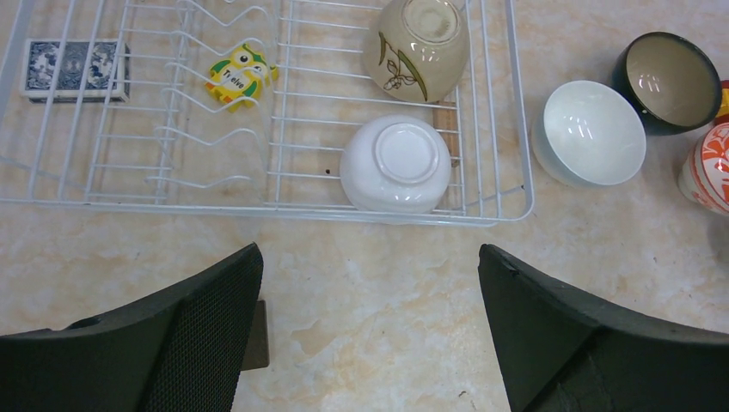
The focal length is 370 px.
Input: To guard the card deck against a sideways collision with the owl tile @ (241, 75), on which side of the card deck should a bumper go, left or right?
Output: Right.
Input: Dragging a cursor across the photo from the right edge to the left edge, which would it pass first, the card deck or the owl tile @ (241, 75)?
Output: The owl tile.
